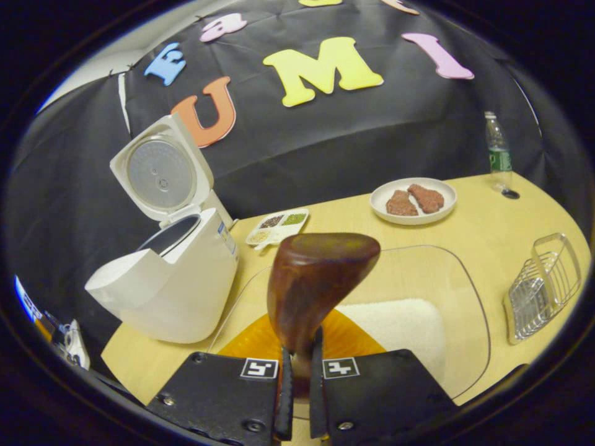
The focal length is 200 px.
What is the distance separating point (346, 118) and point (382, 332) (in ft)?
2.136

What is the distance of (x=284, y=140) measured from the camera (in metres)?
0.630

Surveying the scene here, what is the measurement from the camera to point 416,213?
1.170 ft

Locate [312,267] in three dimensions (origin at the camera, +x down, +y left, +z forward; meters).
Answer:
(0.017, -0.005, 0.063)

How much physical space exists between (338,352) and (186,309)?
22.4 cm

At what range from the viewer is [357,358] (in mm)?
65

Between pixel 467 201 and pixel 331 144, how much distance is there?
1.508 ft

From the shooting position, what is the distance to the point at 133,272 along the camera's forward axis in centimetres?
15.4

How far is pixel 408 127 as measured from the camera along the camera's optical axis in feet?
1.628

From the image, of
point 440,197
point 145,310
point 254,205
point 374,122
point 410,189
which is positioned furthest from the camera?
point 254,205

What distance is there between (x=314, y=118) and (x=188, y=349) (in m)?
0.767

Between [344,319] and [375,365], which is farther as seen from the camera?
[344,319]

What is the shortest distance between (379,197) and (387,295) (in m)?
0.309

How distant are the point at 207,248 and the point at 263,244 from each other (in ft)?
0.612

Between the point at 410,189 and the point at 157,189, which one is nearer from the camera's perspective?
the point at 157,189

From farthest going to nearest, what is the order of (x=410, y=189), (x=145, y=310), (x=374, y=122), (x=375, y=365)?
(x=374, y=122)
(x=410, y=189)
(x=145, y=310)
(x=375, y=365)

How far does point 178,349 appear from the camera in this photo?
230 millimetres

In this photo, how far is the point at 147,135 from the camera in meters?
0.276

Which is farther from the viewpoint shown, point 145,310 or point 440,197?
point 440,197

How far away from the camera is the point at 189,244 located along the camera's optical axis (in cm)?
25.2

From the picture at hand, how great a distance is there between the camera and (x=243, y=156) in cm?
66.8

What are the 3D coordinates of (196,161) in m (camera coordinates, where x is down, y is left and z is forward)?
(-0.134, 0.195, 0.327)

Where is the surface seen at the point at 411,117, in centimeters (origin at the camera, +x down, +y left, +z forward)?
(-39.4, -37.0, 47.2)
